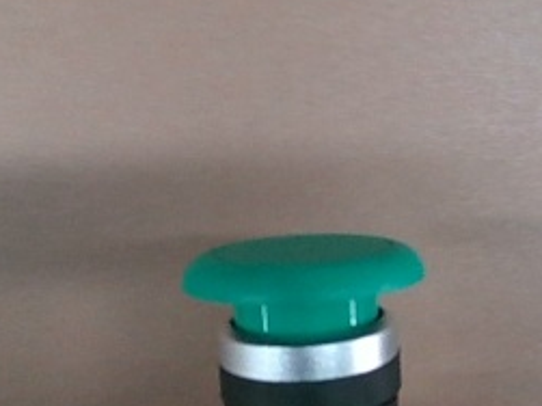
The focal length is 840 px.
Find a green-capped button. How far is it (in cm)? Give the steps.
Pixel: (299, 290)
Endpoints: (191, 295), (413, 284)
Size in the image = sqrt((413 - 191)^2 + (295 - 284)^2) = 222 px
True size ≈ 3.5 cm
Depth = focal length * true size / size in the image = 840 * 3.5 / 222 = 13.2 cm
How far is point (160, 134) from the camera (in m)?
0.204
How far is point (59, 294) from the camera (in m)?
0.207
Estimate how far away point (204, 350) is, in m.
0.209
